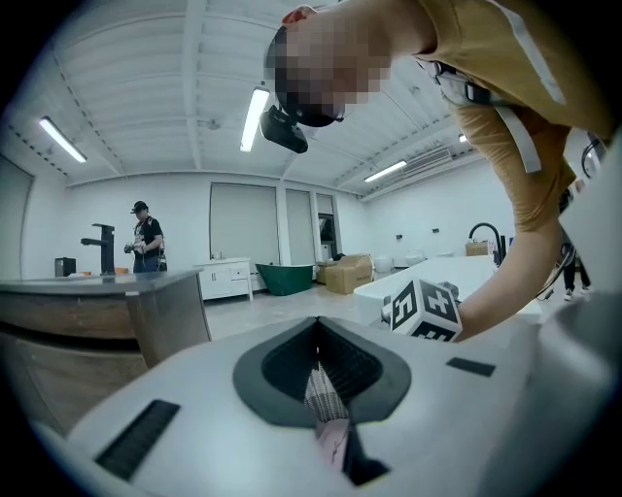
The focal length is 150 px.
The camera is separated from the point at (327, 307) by 6.5 feet.
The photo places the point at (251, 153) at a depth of 8.3 feet.
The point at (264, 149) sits 8.2 feet from the camera.
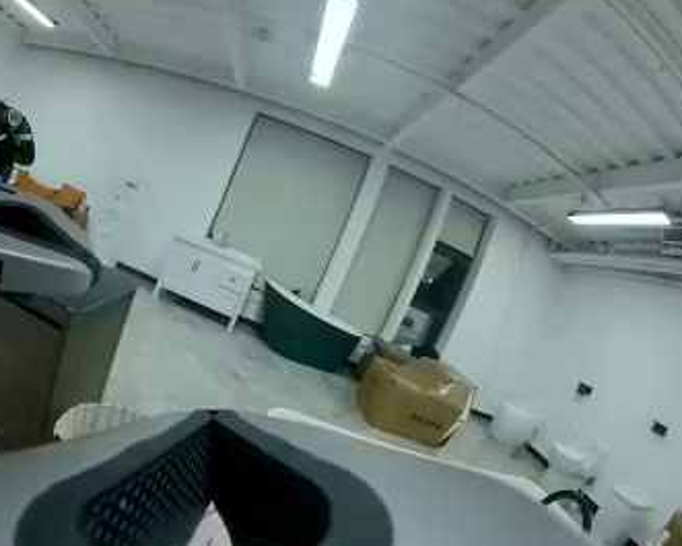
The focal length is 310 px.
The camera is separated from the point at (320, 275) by 13.2 feet.
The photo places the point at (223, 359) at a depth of 8.1 feet.
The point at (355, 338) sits 11.6 feet from the camera.
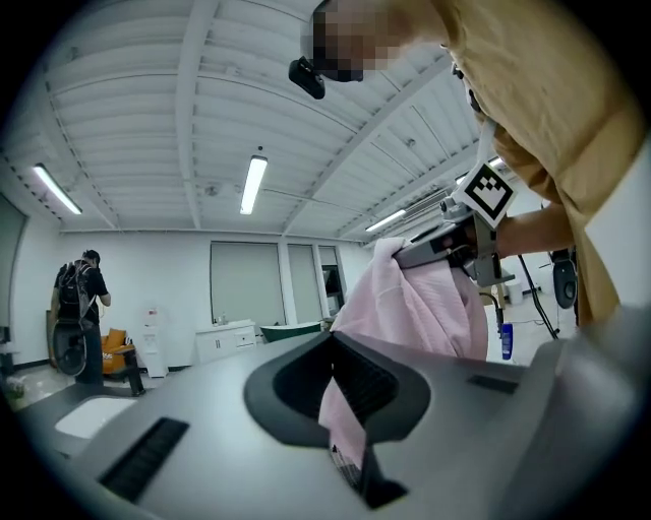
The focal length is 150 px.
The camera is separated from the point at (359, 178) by 8.1 feet.
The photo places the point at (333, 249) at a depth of 15.9 feet.
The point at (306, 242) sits 13.9 feet from the camera.
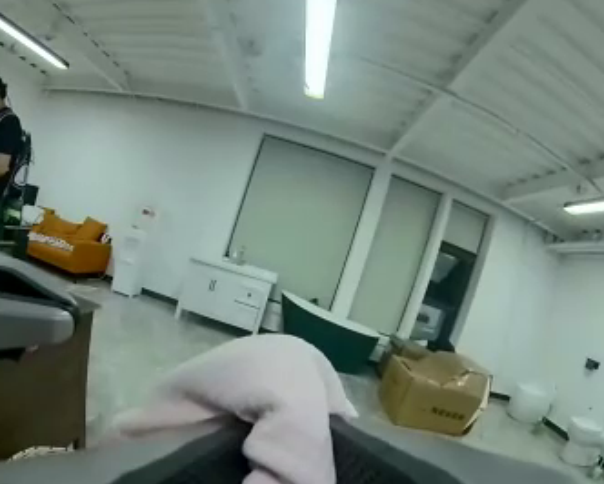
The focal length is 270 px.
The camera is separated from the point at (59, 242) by 9.6 feet.
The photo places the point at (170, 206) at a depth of 11.6 feet.
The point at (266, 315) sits 11.3 feet from the camera.
